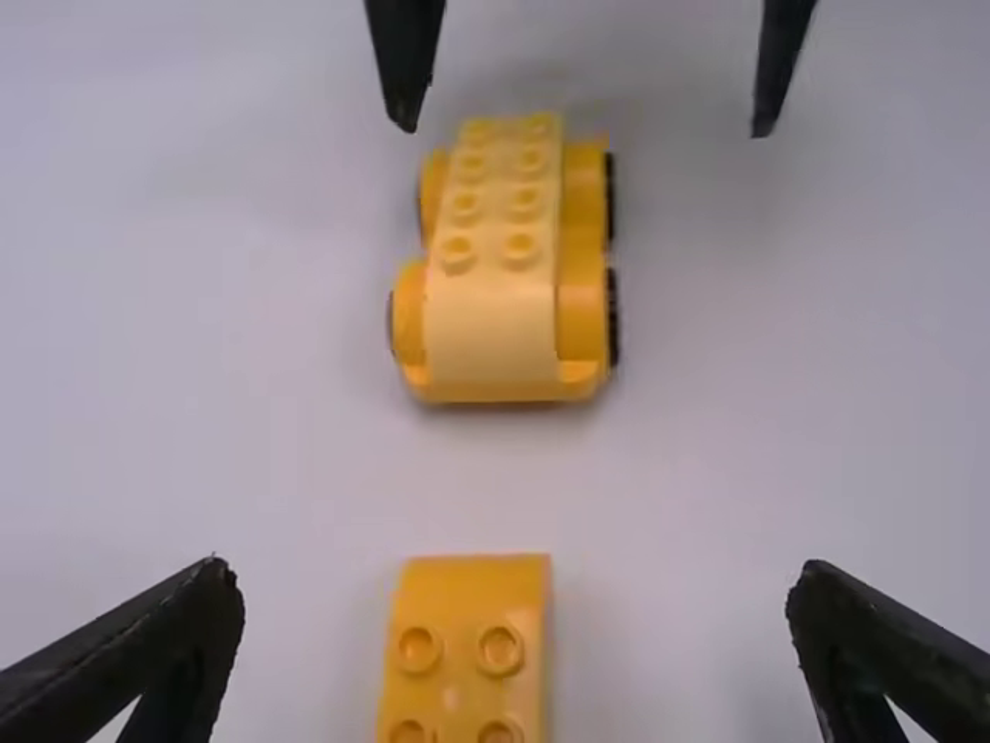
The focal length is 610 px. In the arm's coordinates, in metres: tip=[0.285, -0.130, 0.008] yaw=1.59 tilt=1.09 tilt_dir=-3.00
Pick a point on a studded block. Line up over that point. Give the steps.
Studded block: pixel (464, 650)
Going straight down, the gripper lands at: (543, 634)
Error right in the image ≈ -0.015 m
Error up in the image ≈ -0.003 m
Image right, in the arm's axes = (cos(yaw), sin(yaw)) = (cos(1.59), sin(1.59)) = (-0.019, 1.000)
Image up, in the arm's axes = (-sin(yaw), cos(yaw)) = (-1.000, -0.019)
Move = error right × image right + error up × image up = -0.015 × (-0.019, 1.000) + (-0.003) × (-1.000, -0.019) = (0.003, -0.015) m
New position = tip + move = (0.285, -0.130) + (0.003, -0.015) = (0.288, -0.145) m
Distance to move = √(0.003² + (-0.015)²) = 0.015 m
Lined up before moving (within 0.02 m)? 0.015 < 0.02, so yes
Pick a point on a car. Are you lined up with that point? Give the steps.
Car: pixel (497, 280)
Going straight down, the gripper lands at: (543, 634)
Error right in the image ≈ -0.005 m
Error up in the image ≈ 0.075 m
Image right, in the arm's axes = (cos(yaw), sin(yaw)) = (cos(1.59), sin(1.59)) = (-0.019, 1.000)
Image up, in the arm's axes = (-sin(yaw), cos(yaw)) = (-1.000, -0.019)
Move = error right × image right + error up × image up = -0.005 × (-0.019, 1.000) + 0.075 × (-1.000, -0.019) = (-0.075, -0.006) m
New position = tip + move = (0.285, -0.130) + (-0.075, -0.006) = (0.210, -0.136) m
Distance to move = √((-0.075)² + (-0.006)²) = 0.075 m
Lined up (within 0.02 m)? 0.075 ≥ 0.02, so no
